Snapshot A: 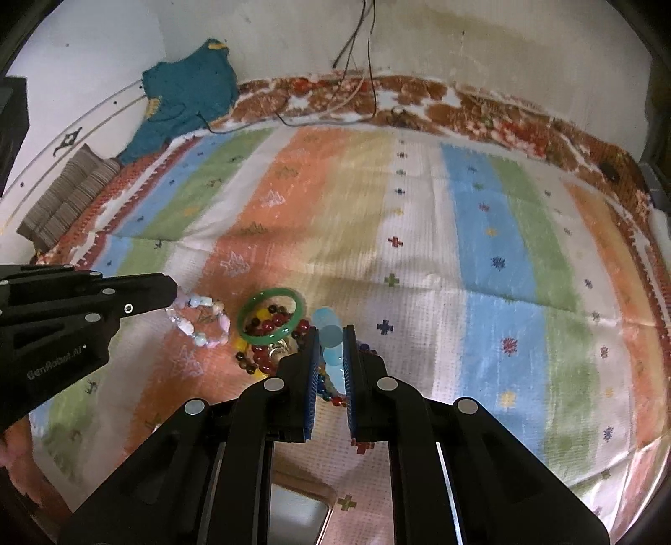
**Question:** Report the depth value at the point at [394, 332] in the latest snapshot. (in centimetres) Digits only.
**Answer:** 24.5

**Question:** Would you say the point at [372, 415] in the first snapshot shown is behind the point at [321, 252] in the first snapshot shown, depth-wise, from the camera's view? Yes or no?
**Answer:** no

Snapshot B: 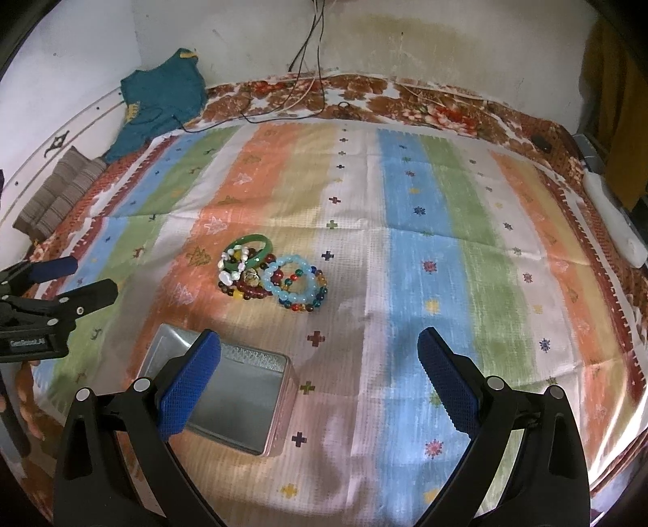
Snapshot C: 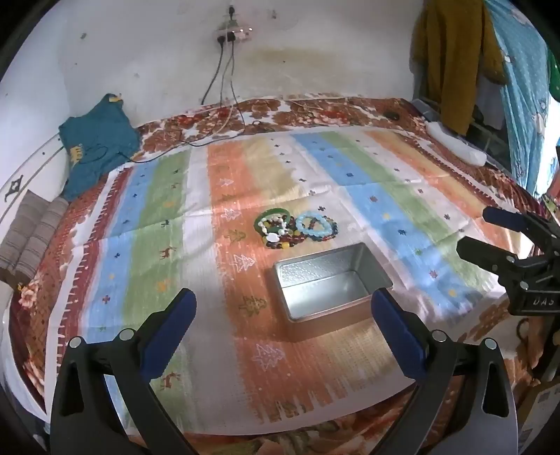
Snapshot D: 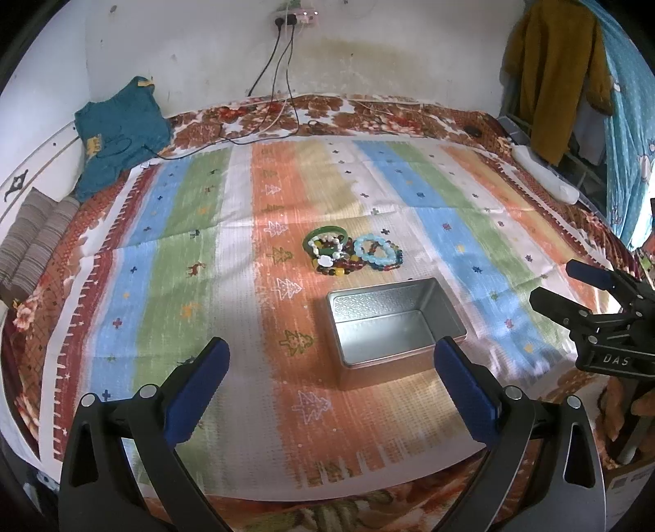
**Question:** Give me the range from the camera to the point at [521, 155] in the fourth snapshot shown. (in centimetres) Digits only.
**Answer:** 82.0

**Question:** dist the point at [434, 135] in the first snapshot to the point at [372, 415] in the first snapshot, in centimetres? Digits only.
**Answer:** 61.0

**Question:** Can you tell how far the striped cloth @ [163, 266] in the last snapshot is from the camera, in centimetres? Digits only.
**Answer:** 35.3

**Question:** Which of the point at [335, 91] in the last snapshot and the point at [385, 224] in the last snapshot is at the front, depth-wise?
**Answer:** point at [385, 224] in the last snapshot

